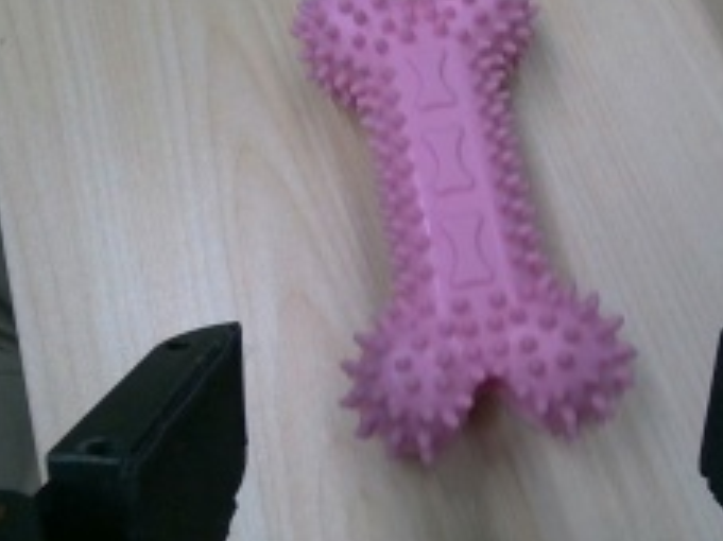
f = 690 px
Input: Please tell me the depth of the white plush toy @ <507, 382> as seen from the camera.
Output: I don't see the white plush toy anywhere in the frame.
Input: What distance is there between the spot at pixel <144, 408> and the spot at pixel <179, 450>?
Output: distance from the spot at pixel <144, 408> to the spot at pixel <179, 450> is roughly 0.6 centimetres
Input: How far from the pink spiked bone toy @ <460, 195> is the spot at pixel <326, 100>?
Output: As the crow flies, the spot at pixel <326, 100> to the pink spiked bone toy @ <460, 195> is 6.1 centimetres.
